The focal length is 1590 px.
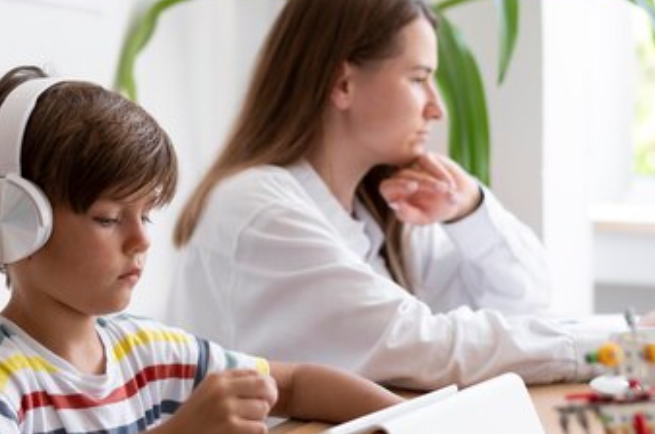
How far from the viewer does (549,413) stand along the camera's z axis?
1.59 m

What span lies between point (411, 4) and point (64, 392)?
0.88 meters

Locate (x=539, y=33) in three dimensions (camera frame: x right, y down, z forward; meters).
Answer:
(0.39, -0.34, 2.94)

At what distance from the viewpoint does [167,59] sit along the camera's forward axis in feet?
9.20

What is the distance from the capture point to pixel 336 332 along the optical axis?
5.92 ft

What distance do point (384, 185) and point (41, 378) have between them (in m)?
0.84

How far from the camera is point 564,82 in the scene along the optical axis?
3121 millimetres

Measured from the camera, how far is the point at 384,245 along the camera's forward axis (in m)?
2.20

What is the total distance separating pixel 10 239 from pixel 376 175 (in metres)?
0.93

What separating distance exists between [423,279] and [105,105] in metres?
0.96

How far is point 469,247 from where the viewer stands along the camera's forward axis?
2.25 metres

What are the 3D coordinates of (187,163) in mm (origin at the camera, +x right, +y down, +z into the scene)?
(-255, -97, 2882)

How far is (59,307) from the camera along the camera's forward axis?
1.44 metres

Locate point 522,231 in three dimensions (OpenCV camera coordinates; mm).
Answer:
(280, 21, 2292)

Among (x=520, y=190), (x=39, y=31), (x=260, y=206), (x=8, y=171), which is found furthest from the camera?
(x=520, y=190)

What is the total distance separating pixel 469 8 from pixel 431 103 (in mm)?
916

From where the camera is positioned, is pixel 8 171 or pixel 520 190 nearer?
pixel 8 171

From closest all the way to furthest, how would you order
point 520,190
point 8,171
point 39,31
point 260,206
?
point 8,171 < point 260,206 < point 39,31 < point 520,190

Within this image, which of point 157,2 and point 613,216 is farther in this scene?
point 613,216

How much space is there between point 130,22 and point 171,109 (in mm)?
201

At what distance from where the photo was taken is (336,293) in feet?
5.96

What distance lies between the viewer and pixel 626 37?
3571 mm

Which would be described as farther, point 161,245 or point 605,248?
point 605,248
